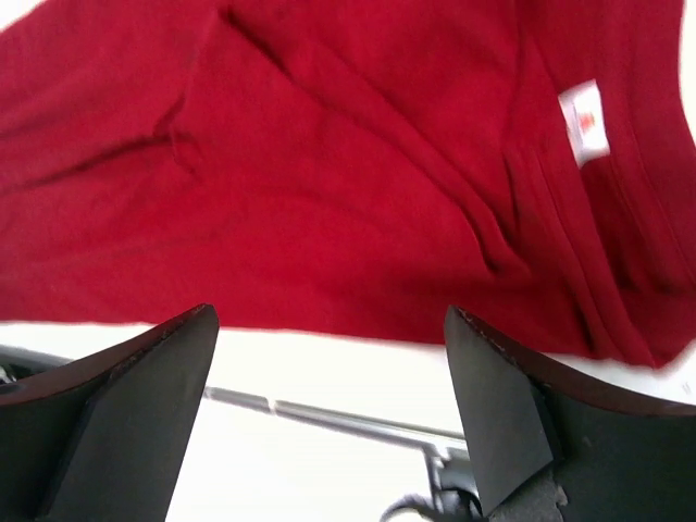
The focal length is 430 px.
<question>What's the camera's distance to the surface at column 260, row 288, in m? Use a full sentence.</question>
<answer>From the lens, the surface at column 260, row 288 is about 0.281 meters away.</answer>
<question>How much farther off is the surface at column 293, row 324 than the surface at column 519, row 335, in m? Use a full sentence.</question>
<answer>Compared with the surface at column 519, row 335, the surface at column 293, row 324 is farther from the lens by 0.066 meters.</answer>
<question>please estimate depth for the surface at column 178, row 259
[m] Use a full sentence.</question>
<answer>The surface at column 178, row 259 is at a depth of 0.305 meters.</answer>
